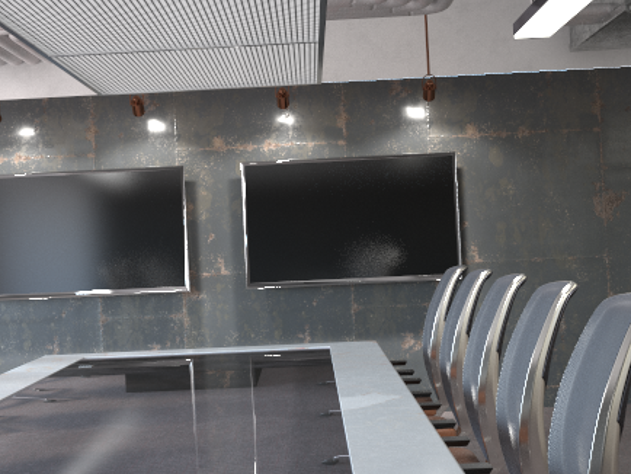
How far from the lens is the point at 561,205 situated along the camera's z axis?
32.3 ft

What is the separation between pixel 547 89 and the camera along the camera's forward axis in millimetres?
9853

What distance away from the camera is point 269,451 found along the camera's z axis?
3.62 m

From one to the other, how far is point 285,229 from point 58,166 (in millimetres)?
1818

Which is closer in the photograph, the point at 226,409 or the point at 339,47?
the point at 226,409

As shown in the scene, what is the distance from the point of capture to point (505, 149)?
388 inches

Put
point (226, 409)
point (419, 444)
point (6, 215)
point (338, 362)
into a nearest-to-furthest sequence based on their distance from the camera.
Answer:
point (419, 444) < point (226, 409) < point (338, 362) < point (6, 215)

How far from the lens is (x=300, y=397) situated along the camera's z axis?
4.85m

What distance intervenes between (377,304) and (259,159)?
142 cm

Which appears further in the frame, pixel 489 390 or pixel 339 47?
pixel 339 47

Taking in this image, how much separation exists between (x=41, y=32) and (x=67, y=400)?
1673 millimetres

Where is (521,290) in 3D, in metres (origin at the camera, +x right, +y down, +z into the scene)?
(1.55, 0.40, 9.85)

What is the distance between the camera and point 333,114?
9.85 metres

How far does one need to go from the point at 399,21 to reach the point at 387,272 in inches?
75.7

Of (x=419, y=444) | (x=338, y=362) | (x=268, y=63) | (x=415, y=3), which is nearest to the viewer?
(x=419, y=444)

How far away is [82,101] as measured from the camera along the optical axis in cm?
984

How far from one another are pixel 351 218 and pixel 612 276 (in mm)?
2024

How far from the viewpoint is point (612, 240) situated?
9.85 meters

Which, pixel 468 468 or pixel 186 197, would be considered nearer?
pixel 468 468

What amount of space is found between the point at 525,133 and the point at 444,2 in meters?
1.99

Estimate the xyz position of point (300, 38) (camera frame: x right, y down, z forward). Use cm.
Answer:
(-8, -96, 622)

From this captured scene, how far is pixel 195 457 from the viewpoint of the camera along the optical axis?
3.58m

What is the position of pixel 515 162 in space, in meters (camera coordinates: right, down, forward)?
(1.51, -0.57, 9.85)
